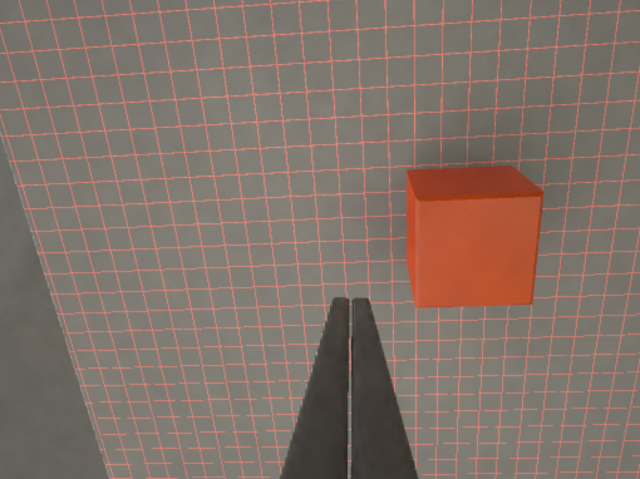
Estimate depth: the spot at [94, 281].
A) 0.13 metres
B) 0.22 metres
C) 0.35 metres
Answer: B
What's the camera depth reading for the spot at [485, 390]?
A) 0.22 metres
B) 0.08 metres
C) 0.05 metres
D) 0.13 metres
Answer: A
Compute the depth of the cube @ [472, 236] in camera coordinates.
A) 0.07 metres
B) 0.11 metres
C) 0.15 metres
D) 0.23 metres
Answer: C
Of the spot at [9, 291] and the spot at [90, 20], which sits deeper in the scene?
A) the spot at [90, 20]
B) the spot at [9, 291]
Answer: B
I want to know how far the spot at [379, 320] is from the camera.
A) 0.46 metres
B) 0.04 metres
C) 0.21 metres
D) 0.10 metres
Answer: C
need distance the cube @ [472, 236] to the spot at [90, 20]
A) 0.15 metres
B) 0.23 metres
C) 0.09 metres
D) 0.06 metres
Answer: A
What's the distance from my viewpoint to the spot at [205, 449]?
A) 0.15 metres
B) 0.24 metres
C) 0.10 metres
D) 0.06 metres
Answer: B
